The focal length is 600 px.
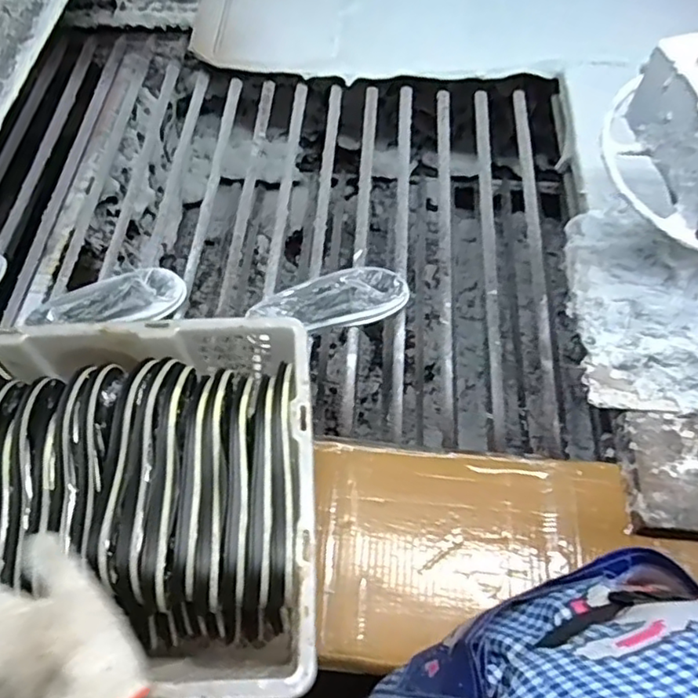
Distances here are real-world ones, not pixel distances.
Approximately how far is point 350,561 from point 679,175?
0.49 m

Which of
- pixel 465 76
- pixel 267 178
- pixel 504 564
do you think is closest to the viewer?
pixel 504 564

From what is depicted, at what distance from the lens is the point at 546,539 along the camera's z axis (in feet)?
2.22

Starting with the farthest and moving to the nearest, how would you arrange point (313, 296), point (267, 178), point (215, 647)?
point (267, 178), point (313, 296), point (215, 647)

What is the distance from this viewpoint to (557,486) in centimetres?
70.8

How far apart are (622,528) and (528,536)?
0.332 feet

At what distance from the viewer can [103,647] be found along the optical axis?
0.37 metres

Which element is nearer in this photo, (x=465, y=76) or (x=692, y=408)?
(x=692, y=408)

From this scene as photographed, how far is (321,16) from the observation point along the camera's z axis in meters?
1.17

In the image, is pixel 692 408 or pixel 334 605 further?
pixel 692 408

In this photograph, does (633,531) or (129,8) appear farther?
(129,8)

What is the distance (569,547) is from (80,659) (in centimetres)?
51.6

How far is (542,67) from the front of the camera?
105.4cm

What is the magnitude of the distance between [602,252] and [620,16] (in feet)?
1.81

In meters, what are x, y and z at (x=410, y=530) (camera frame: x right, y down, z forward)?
(0.065, 0.206, 0.682)

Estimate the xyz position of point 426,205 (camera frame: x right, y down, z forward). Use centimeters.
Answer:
(17.7, -34.8, 152.8)

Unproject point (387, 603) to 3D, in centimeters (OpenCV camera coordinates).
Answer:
(3.8, 27.3, 64.2)

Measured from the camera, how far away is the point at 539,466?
0.72 meters

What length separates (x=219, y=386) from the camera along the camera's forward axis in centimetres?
59.6

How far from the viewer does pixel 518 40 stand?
1.06 meters

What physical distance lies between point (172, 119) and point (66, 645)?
4.137ft

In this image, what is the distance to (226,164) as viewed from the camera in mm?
1488

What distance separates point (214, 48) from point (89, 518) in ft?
3.11
